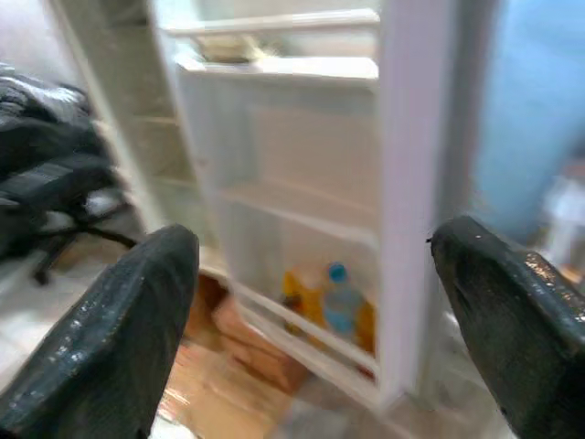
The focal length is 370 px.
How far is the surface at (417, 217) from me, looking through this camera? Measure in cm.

39.2 centimetres

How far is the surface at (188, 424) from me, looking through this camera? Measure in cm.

89.1 centimetres

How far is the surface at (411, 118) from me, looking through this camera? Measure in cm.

32.8 centimetres

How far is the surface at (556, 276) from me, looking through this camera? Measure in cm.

6.8 centimetres

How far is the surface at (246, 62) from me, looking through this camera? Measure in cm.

46.6 centimetres

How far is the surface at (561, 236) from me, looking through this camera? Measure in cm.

63.9 centimetres

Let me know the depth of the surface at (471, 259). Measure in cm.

8.2 centimetres

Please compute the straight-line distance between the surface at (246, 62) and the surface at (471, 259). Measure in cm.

44.4 centimetres

